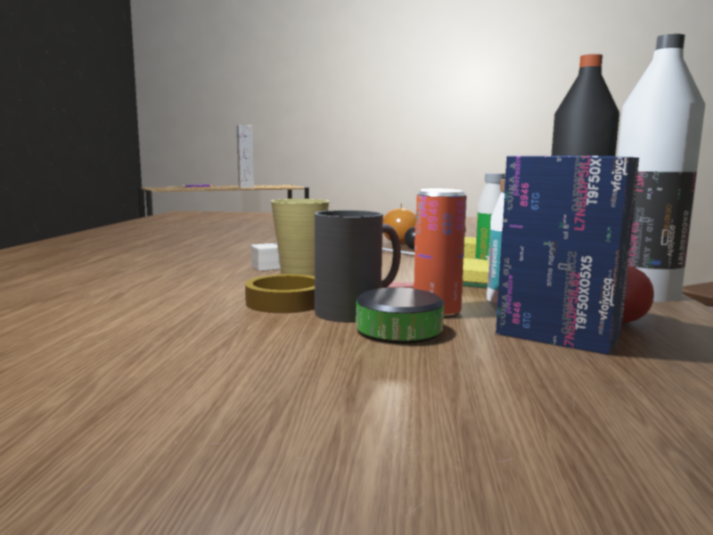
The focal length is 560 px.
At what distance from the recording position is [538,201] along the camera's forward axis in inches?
19.94

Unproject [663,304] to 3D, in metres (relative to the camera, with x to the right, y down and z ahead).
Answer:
(0.364, 0.044, 0.670)

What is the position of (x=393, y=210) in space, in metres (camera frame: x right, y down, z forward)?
(0.072, -0.110, 1.097)

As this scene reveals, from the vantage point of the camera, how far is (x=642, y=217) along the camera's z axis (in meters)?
0.672

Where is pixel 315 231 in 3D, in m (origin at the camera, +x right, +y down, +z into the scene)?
(-0.042, -0.038, 0.589)

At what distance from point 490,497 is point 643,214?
0.504m

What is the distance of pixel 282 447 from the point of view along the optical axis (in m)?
0.333

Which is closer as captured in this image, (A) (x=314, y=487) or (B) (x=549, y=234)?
(A) (x=314, y=487)

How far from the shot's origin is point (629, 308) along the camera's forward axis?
0.565 m

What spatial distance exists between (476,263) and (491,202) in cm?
11.4

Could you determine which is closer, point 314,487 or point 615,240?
point 314,487

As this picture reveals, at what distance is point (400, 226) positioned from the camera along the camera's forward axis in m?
1.078

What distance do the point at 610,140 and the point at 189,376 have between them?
64.5 cm

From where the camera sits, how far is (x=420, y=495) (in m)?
0.288

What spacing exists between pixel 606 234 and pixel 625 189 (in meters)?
0.040

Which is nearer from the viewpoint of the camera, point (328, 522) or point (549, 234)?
point (328, 522)

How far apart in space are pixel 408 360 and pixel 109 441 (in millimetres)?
238

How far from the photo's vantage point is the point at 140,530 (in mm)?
258

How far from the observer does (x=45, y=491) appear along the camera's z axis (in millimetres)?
287

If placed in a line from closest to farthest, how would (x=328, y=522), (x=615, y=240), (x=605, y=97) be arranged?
(x=328, y=522), (x=615, y=240), (x=605, y=97)

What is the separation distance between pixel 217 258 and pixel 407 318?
0.514 m

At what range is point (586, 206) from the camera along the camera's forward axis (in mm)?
485

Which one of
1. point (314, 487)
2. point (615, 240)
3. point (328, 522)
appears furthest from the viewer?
point (615, 240)
